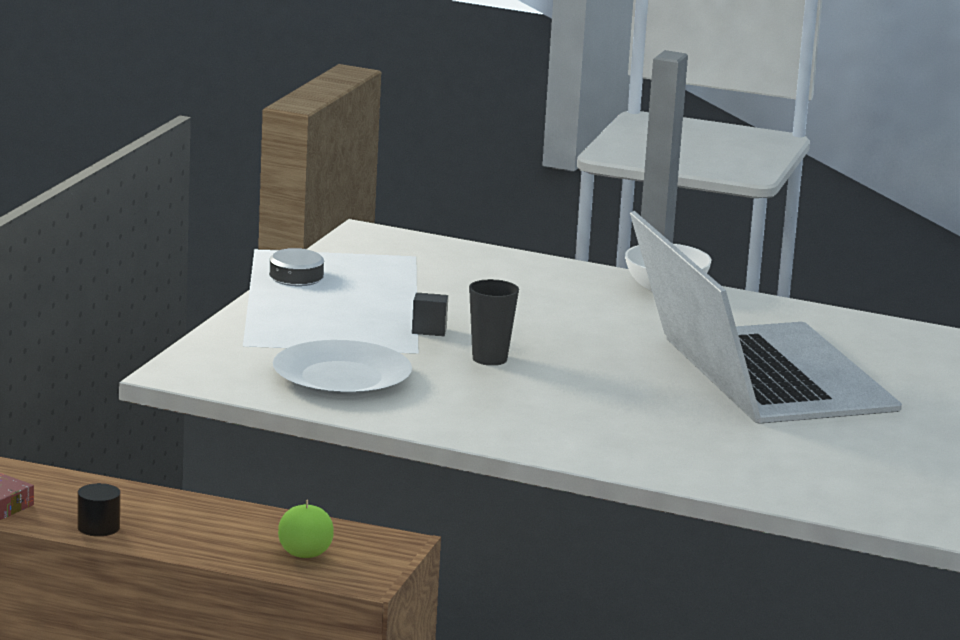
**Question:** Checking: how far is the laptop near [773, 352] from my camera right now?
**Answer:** 4.55 m.

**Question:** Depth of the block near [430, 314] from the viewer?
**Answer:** 4.56 m.

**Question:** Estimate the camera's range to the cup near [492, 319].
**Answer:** 4.44 m.

